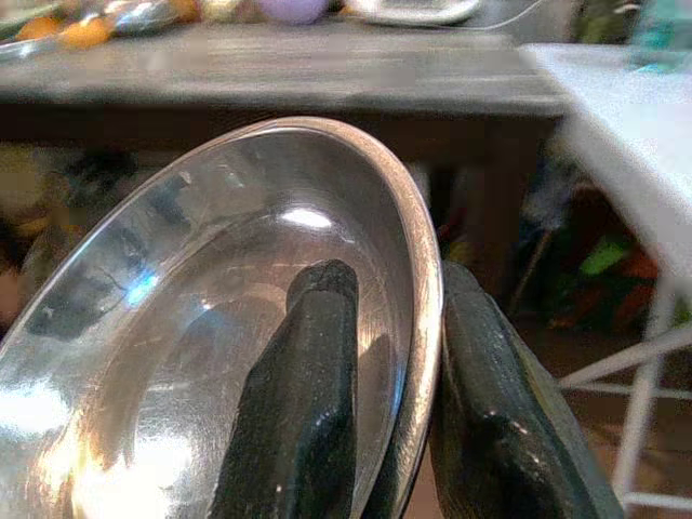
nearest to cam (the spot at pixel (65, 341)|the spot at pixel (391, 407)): the spot at pixel (391, 407)
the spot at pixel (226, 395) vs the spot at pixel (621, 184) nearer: the spot at pixel (226, 395)
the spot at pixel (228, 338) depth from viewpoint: 15.8 centimeters
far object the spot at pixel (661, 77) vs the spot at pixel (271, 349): the spot at pixel (661, 77)
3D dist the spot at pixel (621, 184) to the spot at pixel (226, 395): 36.1 centimeters
